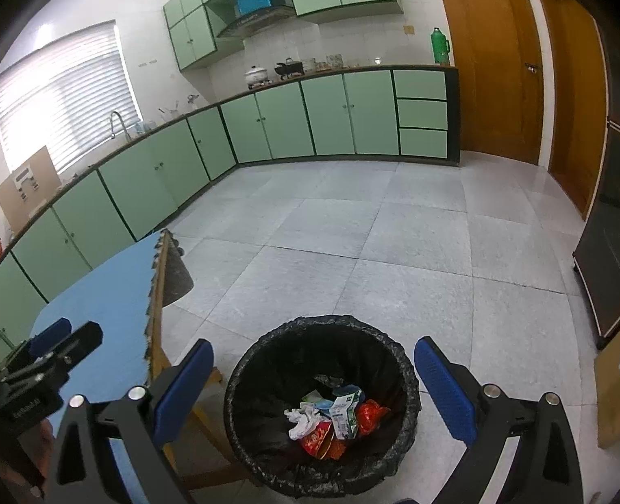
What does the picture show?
A kitchen with green cabinets and a grey tiled floor, seen from above a black-lined bin holding some rubbish, with gripper parts at the bottom edge.
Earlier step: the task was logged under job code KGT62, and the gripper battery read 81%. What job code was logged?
The job code logged was KGT62.
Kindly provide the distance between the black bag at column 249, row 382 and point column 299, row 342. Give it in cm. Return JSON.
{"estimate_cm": 13.3}
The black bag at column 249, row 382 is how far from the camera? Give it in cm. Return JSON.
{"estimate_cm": 44.0}
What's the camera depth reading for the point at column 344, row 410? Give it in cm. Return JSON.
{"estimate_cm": 44.6}
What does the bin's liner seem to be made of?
Thin black plastic
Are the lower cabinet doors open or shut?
The lower cabinet doors are shut.
